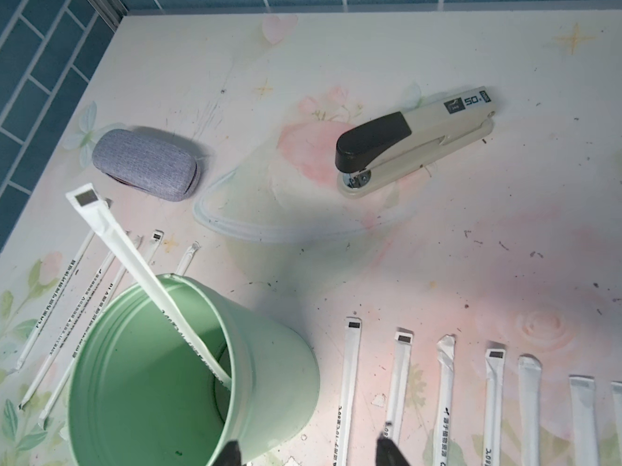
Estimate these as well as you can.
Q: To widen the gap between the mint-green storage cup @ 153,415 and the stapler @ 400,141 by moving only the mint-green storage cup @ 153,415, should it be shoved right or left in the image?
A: left
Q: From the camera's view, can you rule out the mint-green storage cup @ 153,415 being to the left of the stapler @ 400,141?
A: no
